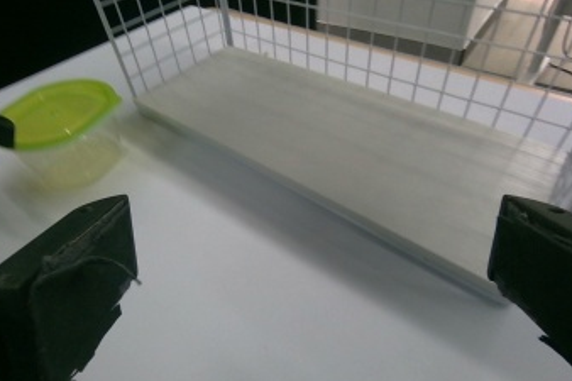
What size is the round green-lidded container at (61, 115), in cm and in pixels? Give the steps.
Physical span: about 9.9 cm
Opposite edges: (53, 84), (89, 182)
Apparent span = sqrt((89 - 53)^2 + (182 - 84)^2) = 104 px
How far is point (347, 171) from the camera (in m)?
0.297
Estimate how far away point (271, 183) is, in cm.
31.6
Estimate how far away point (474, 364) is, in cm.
20.4
